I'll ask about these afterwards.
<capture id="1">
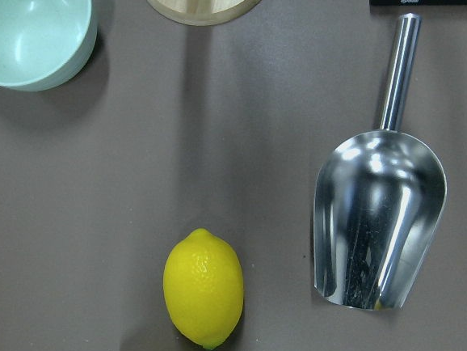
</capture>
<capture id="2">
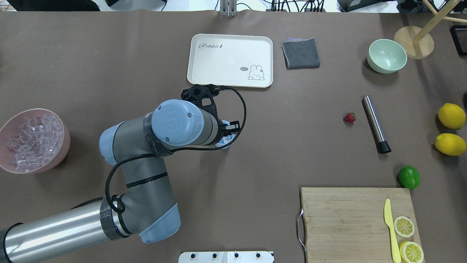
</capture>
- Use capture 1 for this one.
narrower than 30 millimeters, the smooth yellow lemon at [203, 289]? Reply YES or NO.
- NO
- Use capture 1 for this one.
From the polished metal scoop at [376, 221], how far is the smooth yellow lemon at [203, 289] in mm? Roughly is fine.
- ~150 millimeters
